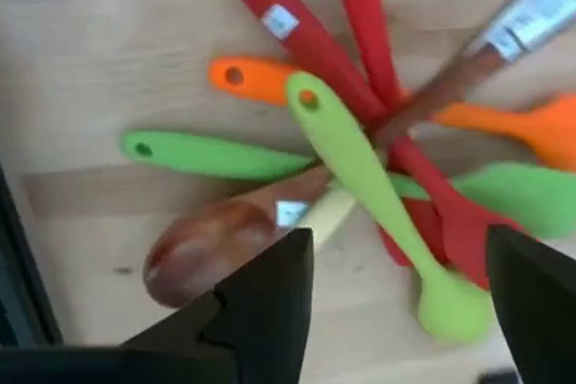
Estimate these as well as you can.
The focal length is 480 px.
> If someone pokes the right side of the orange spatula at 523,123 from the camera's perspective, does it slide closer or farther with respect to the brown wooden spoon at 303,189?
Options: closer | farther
closer
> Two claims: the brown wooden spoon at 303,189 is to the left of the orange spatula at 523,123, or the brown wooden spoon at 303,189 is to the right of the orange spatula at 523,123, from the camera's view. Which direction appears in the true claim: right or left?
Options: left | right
left
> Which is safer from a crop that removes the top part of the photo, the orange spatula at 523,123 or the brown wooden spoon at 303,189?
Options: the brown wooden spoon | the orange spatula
the brown wooden spoon
